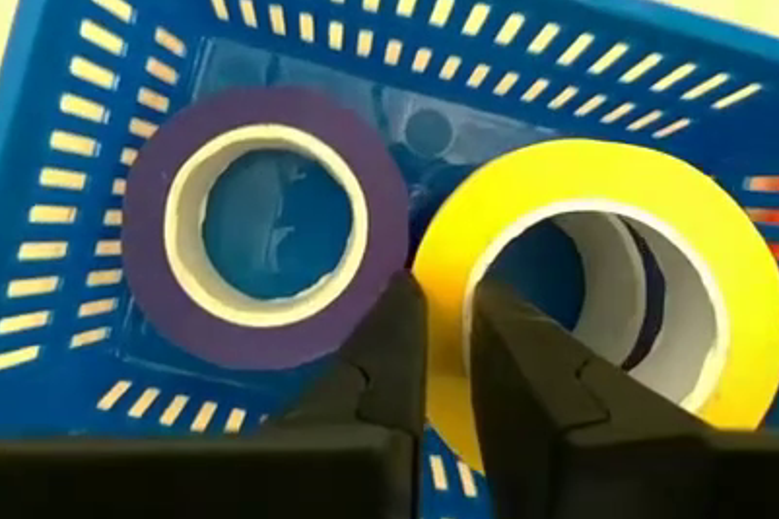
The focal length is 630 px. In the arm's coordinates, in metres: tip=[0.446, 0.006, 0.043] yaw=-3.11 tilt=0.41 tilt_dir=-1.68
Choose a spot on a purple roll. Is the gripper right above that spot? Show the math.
Purple roll: pixel (265, 228)
Where the gripper would land: (417, 281)
Offset right in the picture ~ -0.039 m
Offset up in the picture ~ 0.014 m
Picture right, in the arm's axes = (cos(yaw), sin(yaw)) = (cos(-3.11), sin(-3.11)) = (-1.000, -0.032)
Picture up, in the arm's axes = (-sin(yaw), cos(yaw)) = (0.032, -1.000)
Move = offset right * picture right + offset up * picture up = -0.039 * (-1.000, -0.032) + 0.014 * (0.032, -1.000) = (0.039, -0.013) m
Target = tip + move = (0.446, 0.006) + (0.039, -0.013) = (0.485, -0.007) m
Length of the move = sqrt(0.039**2 + (-0.013)**2) = 0.041 m
Lined up (within 0.02 m)? 0.041 >= 0.02, so no
